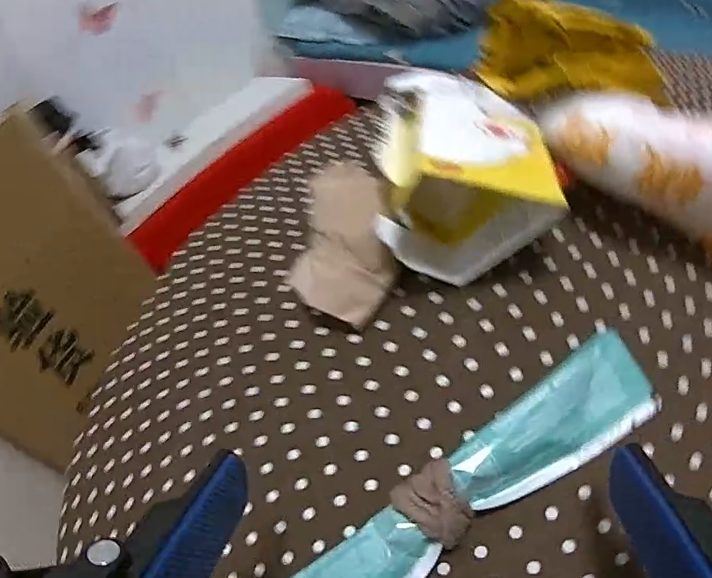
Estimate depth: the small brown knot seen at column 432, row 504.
It's about 0.115 m away.
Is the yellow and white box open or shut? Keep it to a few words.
Open
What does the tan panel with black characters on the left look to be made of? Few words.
Cardboard
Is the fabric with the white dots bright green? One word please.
No
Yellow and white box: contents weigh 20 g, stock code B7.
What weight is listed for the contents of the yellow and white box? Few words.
20 g
